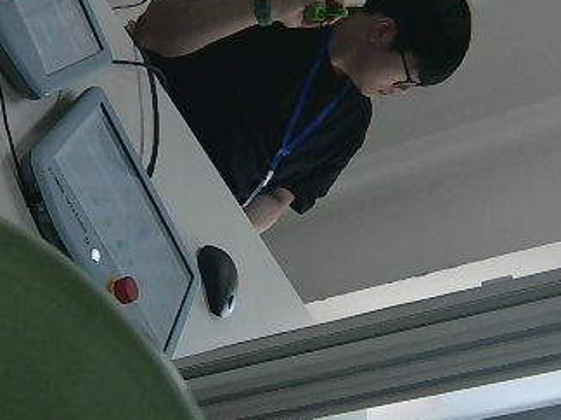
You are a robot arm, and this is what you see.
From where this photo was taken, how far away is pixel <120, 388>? about 20.6 centimeters
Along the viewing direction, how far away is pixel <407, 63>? about 149.8 centimeters
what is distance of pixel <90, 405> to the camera about 20.6 centimeters
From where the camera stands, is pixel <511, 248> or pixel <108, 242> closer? pixel <108, 242>
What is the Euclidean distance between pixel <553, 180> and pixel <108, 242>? about 183.1 centimeters
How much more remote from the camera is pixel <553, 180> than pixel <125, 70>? about 132.3 centimeters
